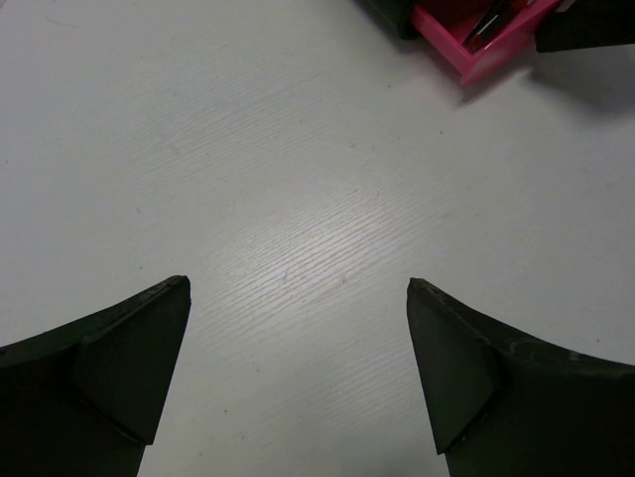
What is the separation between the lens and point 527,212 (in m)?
0.32

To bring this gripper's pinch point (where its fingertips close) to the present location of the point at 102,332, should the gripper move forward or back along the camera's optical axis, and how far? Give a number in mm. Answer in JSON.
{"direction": "back", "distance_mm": 59}

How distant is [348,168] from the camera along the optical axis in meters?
0.34

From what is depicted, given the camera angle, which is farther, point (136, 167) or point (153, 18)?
point (153, 18)

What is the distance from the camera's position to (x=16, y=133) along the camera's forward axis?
37.2 centimetres

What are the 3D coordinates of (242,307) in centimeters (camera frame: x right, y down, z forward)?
(-5.5, 5.3, 31.7)

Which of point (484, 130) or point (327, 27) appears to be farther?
point (327, 27)

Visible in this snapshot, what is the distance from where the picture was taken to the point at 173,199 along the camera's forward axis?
13.59 inches

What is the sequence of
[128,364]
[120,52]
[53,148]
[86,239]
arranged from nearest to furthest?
[128,364]
[86,239]
[53,148]
[120,52]

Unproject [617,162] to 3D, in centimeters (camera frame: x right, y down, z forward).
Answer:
(26.4, -6.8, 33.1)

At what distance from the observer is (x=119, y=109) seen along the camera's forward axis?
372 millimetres

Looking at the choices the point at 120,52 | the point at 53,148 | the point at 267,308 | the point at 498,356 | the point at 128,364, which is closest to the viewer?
the point at 498,356

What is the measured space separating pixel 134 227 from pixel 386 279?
0.22m

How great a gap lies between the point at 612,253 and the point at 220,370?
0.33m

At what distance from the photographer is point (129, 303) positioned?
112mm

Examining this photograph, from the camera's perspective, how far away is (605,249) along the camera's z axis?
31.3cm

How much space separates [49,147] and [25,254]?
4.11 inches

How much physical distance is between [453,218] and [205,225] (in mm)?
211

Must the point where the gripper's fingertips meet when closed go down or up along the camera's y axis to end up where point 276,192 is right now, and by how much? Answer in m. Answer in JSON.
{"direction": "up", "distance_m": 0.060}

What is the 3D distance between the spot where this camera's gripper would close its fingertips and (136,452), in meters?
0.07

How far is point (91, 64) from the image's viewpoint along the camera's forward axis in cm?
38.8

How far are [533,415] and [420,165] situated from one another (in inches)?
11.75

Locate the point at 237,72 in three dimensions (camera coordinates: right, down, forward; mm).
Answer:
(-70, -165, 376)

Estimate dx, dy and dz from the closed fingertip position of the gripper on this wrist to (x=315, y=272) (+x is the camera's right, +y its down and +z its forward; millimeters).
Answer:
(9, 8, 172)

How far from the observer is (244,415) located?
0.30 metres

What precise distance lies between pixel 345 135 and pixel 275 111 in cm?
7.0
